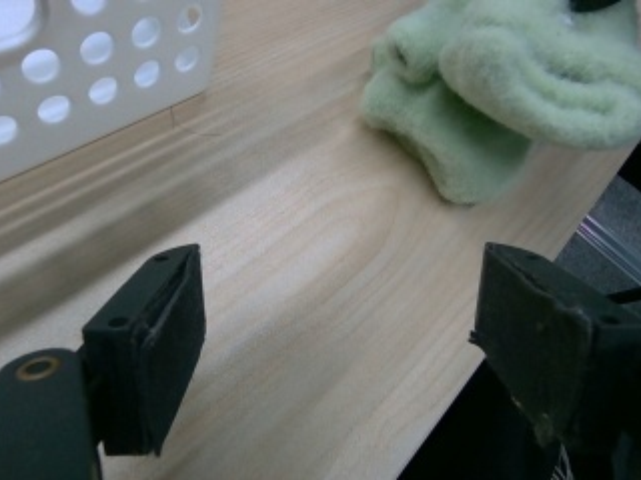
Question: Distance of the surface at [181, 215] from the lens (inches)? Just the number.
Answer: 5.4

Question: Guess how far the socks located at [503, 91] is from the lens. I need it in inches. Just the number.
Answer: 5.2

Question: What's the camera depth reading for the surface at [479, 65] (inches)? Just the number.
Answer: 5.2

